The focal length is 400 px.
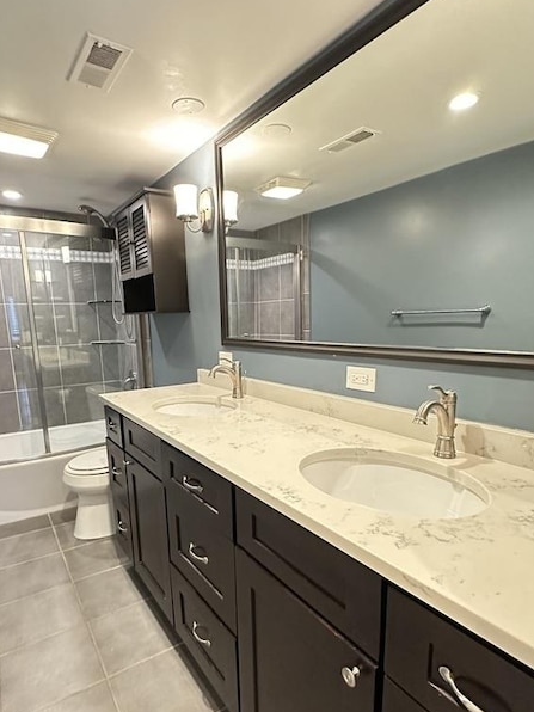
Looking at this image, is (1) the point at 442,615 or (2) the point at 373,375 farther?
(2) the point at 373,375

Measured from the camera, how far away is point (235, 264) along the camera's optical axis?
6.76 feet

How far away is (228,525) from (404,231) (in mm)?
1058

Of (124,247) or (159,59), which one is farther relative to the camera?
(124,247)

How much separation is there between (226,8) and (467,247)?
0.99m

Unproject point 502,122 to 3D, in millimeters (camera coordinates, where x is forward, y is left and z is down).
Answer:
(1118, -590, -578)

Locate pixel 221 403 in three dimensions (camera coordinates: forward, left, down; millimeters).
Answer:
(1917, 225, 243)

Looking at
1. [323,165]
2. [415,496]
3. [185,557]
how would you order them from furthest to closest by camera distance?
1. [323,165]
2. [185,557]
3. [415,496]

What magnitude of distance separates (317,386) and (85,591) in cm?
152

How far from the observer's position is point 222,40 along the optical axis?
1418 millimetres

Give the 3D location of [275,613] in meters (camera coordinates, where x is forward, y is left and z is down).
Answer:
(0.90, -0.02, 0.62)

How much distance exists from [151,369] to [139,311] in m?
0.56

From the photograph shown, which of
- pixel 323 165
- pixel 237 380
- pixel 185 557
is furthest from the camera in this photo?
pixel 237 380

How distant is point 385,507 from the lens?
111 centimetres

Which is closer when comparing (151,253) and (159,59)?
(159,59)

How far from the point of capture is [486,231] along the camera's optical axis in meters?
1.14

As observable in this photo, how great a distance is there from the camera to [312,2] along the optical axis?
129cm

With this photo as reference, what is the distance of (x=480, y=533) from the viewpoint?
2.34 feet

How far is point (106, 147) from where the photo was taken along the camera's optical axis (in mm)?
2161

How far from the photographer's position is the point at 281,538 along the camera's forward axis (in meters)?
0.86

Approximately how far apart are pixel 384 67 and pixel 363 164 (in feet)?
0.86

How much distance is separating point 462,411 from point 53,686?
1698 mm

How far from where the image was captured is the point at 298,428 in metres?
1.41
